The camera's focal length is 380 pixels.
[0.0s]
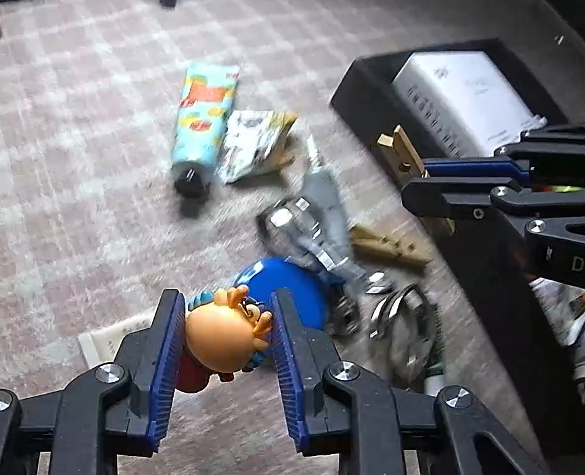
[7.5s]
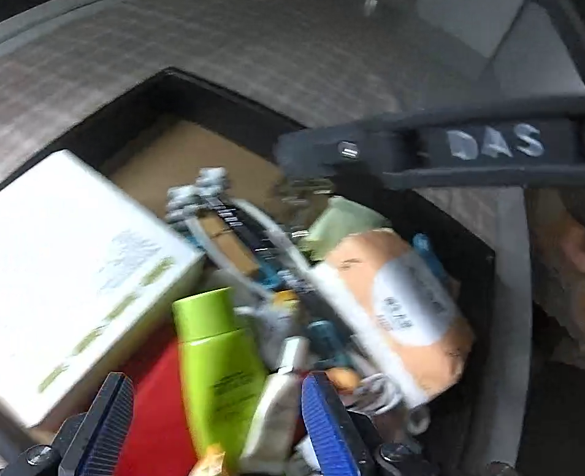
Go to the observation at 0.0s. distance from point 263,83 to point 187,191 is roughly 11.8 centimeters
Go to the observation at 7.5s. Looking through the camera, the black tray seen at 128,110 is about 29.5 centimeters away.
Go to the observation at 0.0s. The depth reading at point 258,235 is 21.8 centimeters.
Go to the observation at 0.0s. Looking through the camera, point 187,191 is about 20.7 centimeters away.
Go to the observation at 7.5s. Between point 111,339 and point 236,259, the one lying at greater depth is point 236,259.
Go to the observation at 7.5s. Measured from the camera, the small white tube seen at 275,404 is 16.5 centimeters away.
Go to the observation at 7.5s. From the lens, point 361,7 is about 84.8 centimeters away.
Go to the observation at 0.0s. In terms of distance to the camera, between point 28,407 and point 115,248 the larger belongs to point 115,248.
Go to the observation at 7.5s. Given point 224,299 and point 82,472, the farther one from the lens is point 224,299.
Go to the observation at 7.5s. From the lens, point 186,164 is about 31.2 centimeters away.
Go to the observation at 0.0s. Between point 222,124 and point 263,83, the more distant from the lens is point 263,83.
